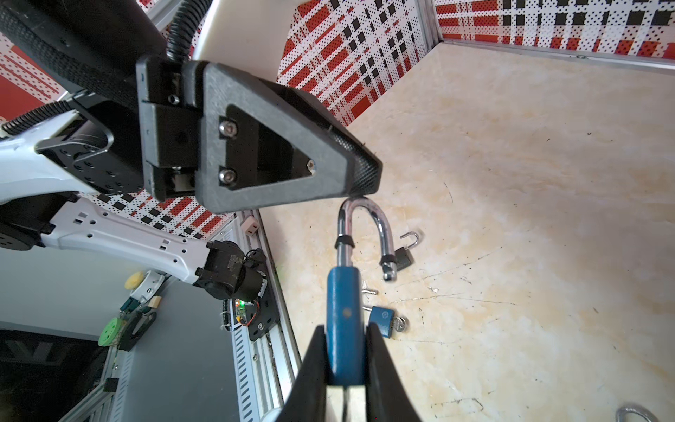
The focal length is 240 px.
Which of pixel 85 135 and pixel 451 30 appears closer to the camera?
pixel 85 135

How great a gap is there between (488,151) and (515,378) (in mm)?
329

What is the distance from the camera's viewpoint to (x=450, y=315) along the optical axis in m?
0.329

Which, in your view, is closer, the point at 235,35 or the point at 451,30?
the point at 235,35

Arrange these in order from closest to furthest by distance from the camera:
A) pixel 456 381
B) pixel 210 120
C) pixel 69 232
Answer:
pixel 210 120 < pixel 456 381 < pixel 69 232

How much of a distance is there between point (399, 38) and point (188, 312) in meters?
0.927

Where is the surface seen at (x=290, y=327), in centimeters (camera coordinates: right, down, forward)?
(-9.8, 21.7, 45.2)

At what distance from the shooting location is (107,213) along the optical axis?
1.183 ft

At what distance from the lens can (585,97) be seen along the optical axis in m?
0.394

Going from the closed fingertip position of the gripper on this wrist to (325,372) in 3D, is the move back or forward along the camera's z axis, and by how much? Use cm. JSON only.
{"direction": "back", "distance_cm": 2.0}

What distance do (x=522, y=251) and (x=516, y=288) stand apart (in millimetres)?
51

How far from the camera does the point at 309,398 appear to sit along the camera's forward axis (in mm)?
63

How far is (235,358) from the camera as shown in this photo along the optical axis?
1.533ft

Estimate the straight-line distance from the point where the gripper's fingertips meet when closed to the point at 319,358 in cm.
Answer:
1.9

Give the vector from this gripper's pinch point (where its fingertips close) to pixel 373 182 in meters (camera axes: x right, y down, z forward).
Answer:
(0.016, -0.061, 0.017)

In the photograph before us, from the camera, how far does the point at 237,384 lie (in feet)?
1.429

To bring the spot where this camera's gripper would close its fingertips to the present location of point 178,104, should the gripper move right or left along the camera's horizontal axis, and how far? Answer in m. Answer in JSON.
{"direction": "left", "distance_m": 0.079}

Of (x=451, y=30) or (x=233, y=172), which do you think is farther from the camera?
(x=451, y=30)

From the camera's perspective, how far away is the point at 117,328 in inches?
25.80

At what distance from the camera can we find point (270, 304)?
483 mm

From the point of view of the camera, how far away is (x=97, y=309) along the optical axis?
0.740m

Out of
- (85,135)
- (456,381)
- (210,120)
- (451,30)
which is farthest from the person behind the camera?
(451,30)

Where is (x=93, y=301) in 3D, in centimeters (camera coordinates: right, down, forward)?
(-76.2, 27.5, 72.4)

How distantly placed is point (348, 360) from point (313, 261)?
43.8 centimetres

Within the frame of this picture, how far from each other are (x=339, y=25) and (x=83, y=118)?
0.599 meters

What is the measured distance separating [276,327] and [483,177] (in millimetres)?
459

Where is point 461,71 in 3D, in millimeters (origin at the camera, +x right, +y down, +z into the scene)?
(292, -308, 580)
